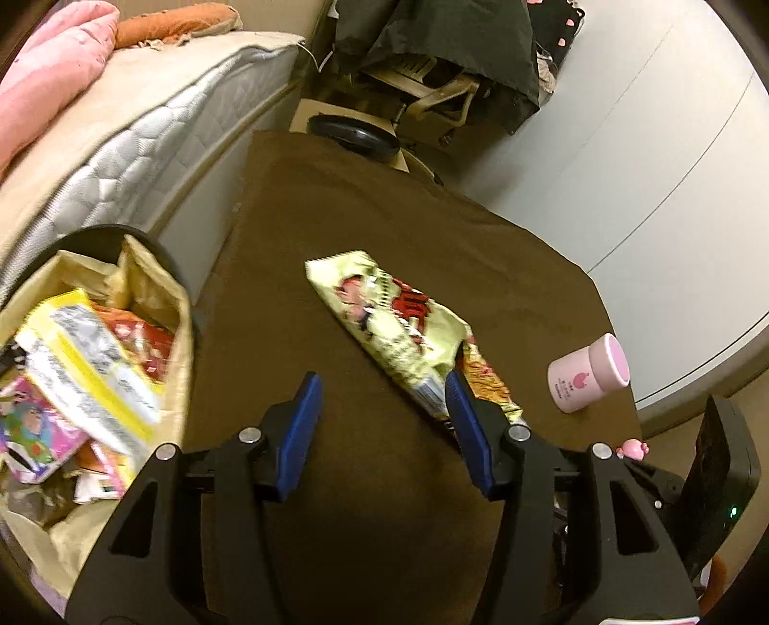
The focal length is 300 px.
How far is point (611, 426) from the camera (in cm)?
24.8
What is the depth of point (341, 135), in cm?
66.3
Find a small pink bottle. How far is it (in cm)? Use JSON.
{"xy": [596, 369], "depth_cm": 18.8}
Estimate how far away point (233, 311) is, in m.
0.14
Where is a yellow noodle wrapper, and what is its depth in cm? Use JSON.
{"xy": [412, 335], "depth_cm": 15.4}
